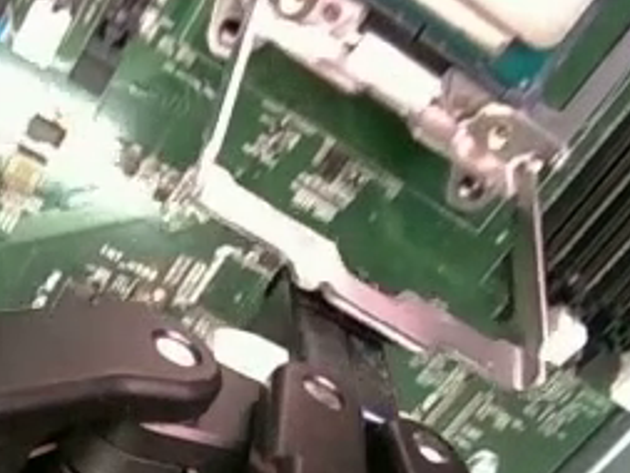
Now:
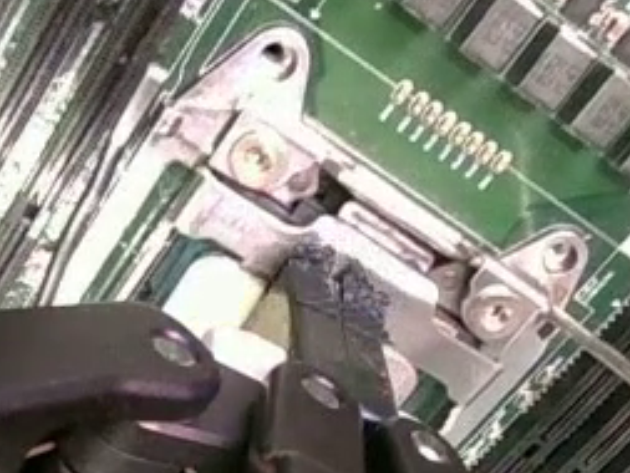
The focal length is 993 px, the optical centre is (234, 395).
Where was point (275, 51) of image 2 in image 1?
out of view
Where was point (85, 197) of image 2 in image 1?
out of view
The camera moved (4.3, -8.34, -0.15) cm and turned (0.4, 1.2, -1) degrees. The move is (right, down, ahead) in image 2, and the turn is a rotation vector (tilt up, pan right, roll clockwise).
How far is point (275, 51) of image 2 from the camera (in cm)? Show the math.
Match in image 1: out of view, so can't triangulate
Estimated depth ≈ 14.3 cm
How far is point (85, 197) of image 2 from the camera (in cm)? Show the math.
Match in image 1: out of view, so can't triangulate
Estimated depth ≈ 15.2 cm
